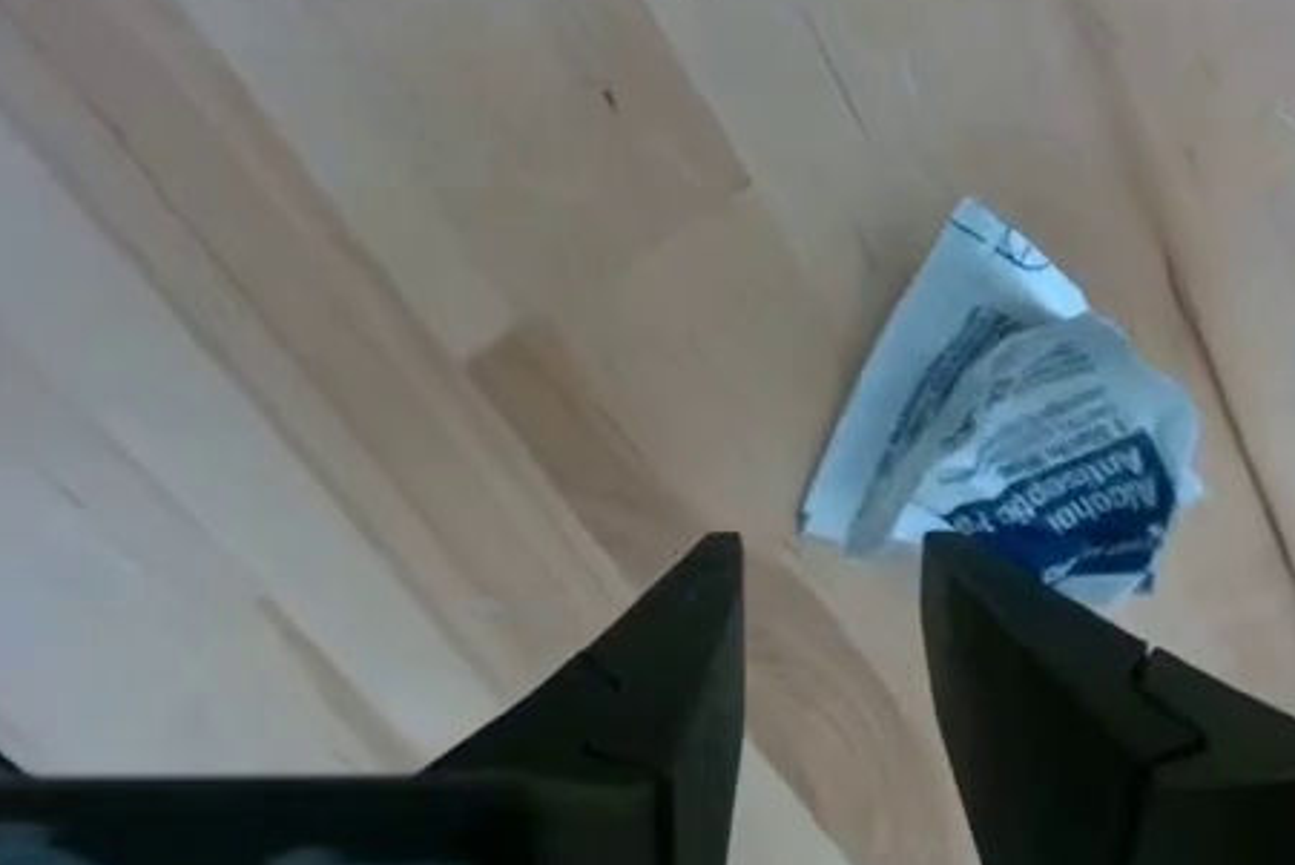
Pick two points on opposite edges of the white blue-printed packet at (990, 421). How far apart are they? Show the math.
Real size: about 4.4 cm
Edge pixels: (871, 356), (1171, 521)
Size in the image = sqrt((1171 - 871)^2 + (521 - 356)^2) = 342 px
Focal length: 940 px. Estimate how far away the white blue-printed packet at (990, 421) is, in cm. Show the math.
Distance from the camera = focal length * real size / size in the image = 940 * 4.4 / 342 = 12.1 cm
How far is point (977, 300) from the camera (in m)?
0.113
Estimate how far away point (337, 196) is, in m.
0.110
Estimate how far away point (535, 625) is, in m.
0.134
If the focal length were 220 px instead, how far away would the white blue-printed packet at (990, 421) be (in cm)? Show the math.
Distance from the camera = focal length * real size / size in the image = 220 * 4.4 / 342 = 2.8 cm
